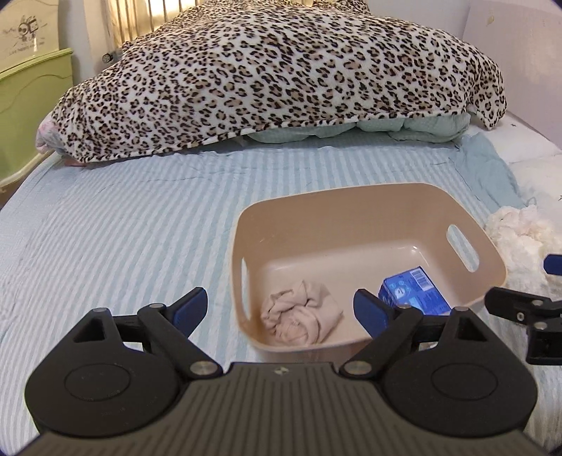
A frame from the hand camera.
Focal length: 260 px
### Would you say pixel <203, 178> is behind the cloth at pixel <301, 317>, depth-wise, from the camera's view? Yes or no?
yes

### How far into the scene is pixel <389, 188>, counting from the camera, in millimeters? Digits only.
344

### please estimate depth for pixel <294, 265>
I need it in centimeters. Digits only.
38.9

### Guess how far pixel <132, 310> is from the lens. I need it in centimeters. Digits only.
32.5

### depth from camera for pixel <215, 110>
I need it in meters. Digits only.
0.581

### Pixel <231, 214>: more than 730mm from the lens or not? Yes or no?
no

